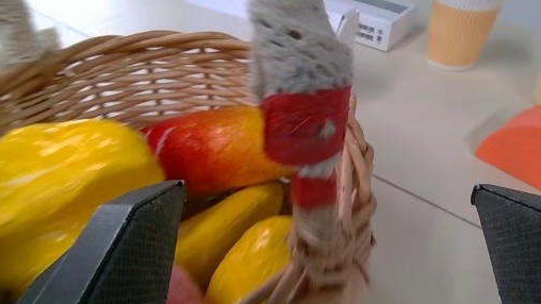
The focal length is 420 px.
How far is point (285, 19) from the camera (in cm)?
8.3
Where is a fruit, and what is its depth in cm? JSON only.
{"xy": [208, 149], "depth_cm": 22.5}
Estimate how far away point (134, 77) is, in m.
0.243
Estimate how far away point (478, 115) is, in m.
0.379
